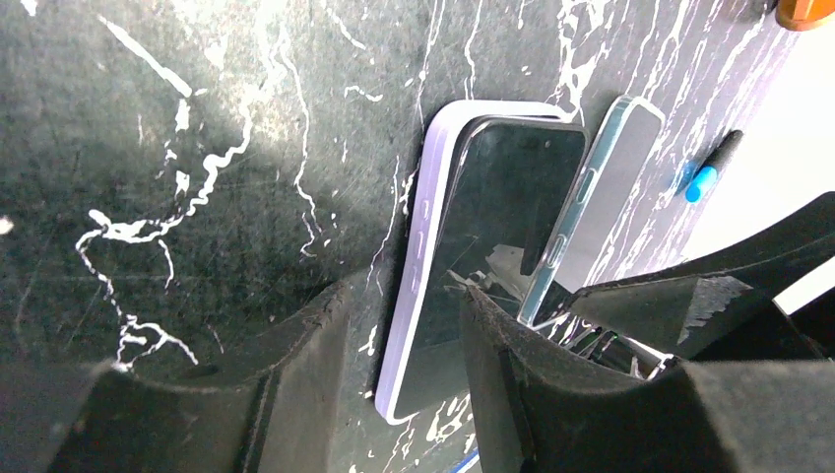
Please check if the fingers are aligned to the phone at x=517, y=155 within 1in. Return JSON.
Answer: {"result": false}
